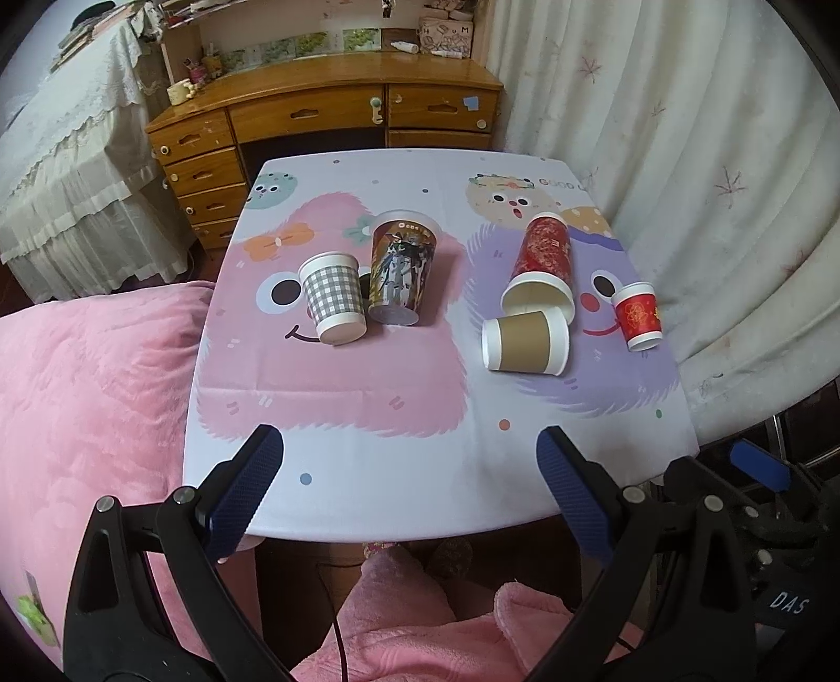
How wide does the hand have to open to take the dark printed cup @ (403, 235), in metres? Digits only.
0.066
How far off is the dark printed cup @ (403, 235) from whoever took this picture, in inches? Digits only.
14.1
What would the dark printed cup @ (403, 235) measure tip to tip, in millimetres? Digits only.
135
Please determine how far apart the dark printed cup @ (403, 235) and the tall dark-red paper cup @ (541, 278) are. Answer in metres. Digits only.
0.161
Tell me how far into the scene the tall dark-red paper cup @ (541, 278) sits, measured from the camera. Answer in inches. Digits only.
13.0
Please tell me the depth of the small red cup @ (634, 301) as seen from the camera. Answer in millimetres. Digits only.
365
